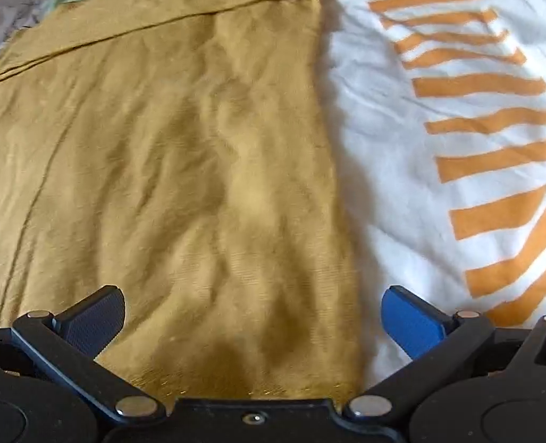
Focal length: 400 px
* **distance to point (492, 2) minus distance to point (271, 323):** 8.3 centimetres
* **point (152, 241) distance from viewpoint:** 19.3 centimetres
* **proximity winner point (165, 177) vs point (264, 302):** Point (264, 302)
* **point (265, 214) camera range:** 18.8 centimetres
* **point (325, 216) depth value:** 18.1 centimetres
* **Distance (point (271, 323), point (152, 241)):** 7.5 centimetres
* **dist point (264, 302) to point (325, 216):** 4.8 centimetres
